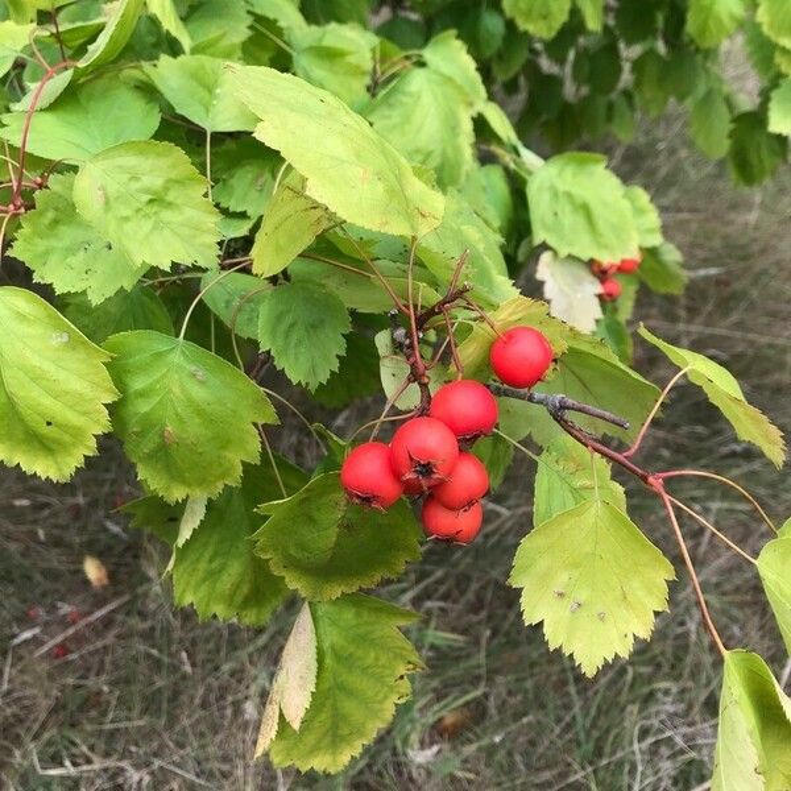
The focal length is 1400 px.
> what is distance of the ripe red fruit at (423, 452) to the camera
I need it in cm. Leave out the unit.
29.5
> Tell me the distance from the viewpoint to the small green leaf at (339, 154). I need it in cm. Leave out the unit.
29.9
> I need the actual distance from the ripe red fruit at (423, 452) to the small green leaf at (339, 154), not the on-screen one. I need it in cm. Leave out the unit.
6.6
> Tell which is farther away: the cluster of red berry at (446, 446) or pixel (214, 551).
pixel (214, 551)
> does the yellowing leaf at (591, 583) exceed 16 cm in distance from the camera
Yes
